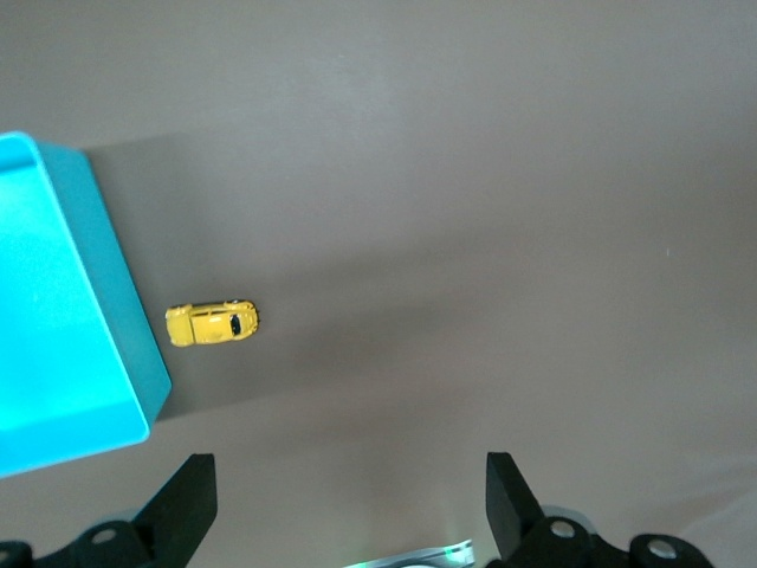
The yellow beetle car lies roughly 386 mm from the fingertips.
